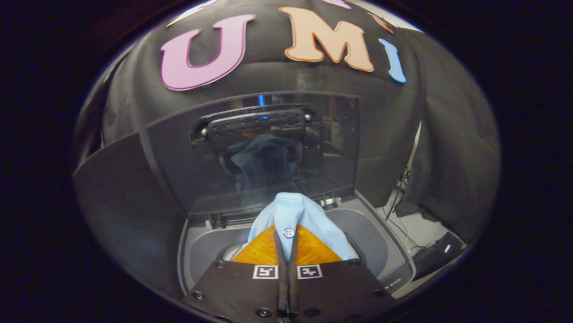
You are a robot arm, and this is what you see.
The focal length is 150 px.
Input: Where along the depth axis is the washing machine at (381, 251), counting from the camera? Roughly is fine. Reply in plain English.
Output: It's 0.16 metres away.
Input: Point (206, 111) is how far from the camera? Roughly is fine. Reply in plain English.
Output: The depth is 0.16 metres.
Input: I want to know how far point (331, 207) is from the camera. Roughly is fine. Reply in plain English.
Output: I'd say 0.26 metres.
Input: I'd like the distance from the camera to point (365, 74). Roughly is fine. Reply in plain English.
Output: It's 0.34 metres away.
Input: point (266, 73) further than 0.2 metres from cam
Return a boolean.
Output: True
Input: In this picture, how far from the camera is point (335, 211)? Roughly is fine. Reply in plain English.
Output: The depth is 0.26 metres.
